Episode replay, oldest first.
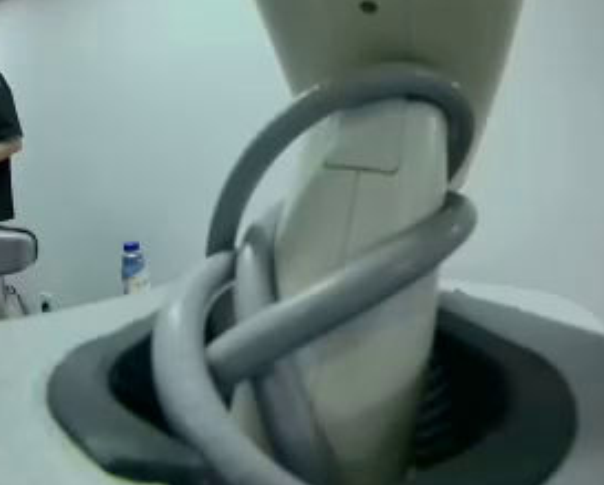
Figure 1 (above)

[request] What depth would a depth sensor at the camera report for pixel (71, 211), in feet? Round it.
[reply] 5
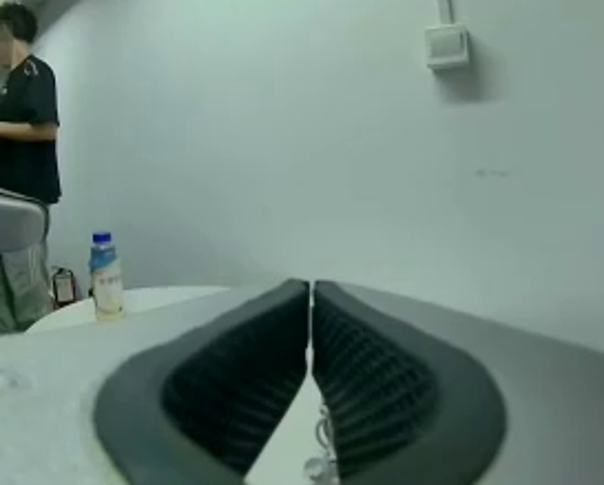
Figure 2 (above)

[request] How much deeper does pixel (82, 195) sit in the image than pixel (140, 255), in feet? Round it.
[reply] 1
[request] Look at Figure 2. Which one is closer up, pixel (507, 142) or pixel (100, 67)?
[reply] pixel (507, 142)
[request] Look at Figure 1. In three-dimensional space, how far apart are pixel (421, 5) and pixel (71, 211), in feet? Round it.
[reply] 6
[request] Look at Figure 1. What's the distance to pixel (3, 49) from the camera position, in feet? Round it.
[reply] 5
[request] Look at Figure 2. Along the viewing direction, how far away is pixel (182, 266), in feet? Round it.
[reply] 4
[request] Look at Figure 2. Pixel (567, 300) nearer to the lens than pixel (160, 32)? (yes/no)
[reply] Yes.
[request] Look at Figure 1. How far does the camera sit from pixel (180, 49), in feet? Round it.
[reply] 4
